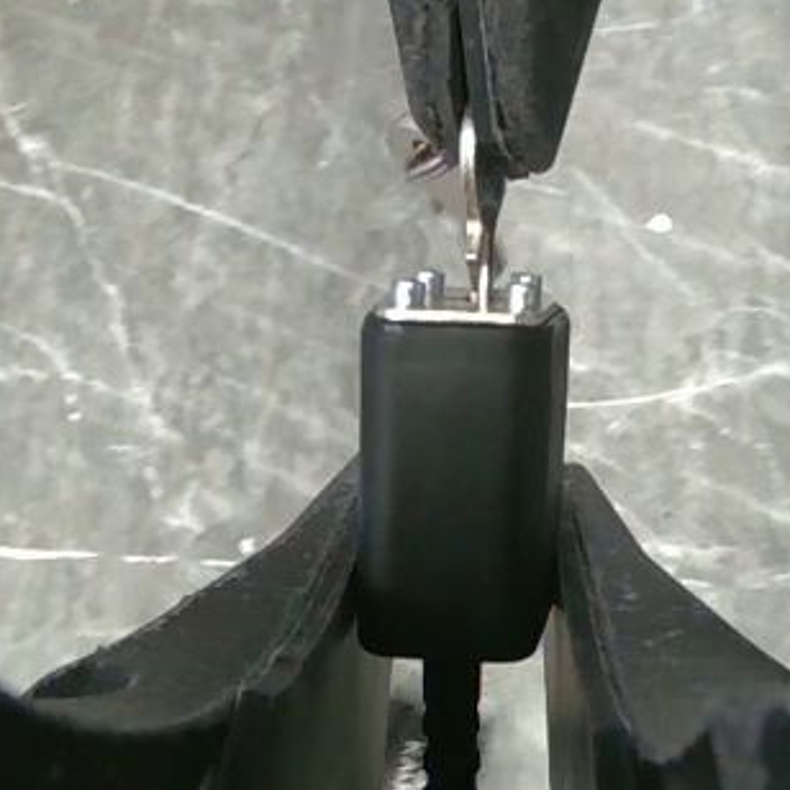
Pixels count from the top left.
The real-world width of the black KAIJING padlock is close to 1.8 cm.
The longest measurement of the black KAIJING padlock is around 3.2 cm.
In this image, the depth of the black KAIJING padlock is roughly 9.8 cm.
